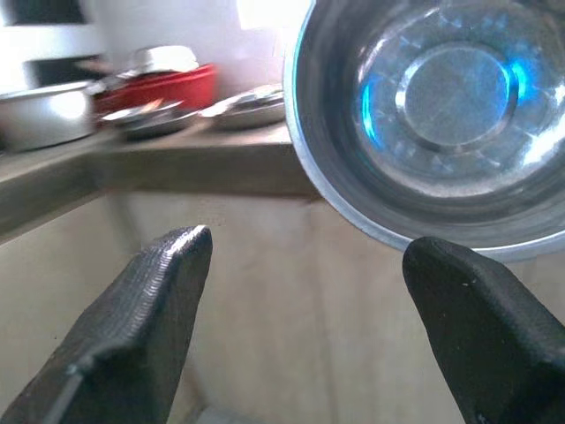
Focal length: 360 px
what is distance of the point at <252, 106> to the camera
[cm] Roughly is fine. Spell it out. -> sixty-three centimetres
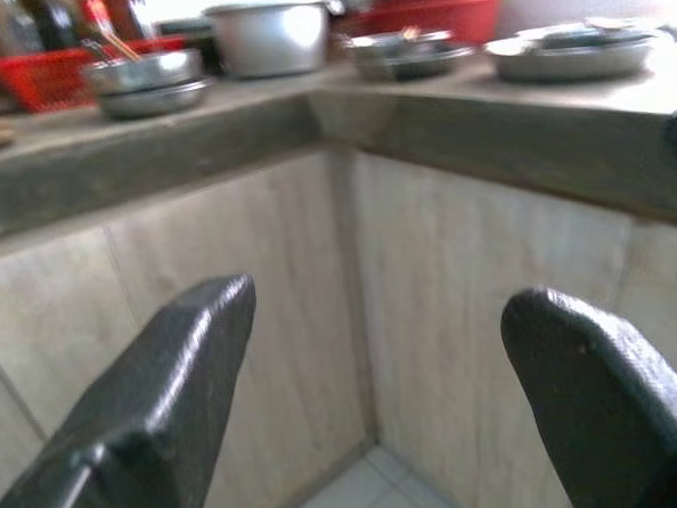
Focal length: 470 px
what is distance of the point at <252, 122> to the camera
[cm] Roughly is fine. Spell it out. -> sixty-two centimetres
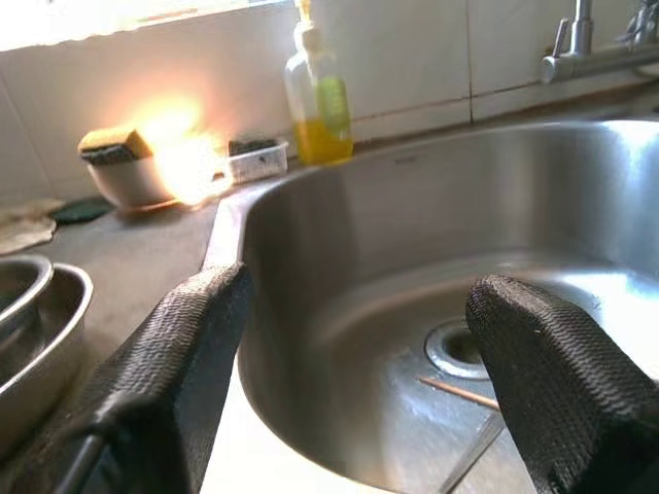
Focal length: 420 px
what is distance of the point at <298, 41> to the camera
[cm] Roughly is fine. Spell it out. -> forty-six centimetres
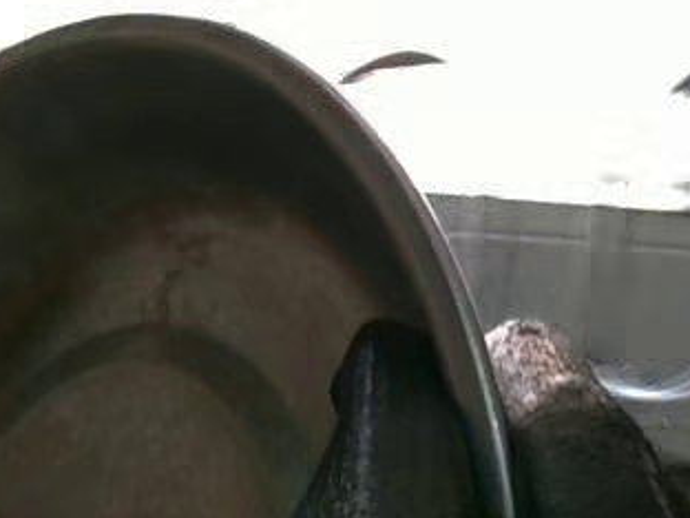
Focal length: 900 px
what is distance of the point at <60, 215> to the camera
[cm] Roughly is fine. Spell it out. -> sixteen centimetres
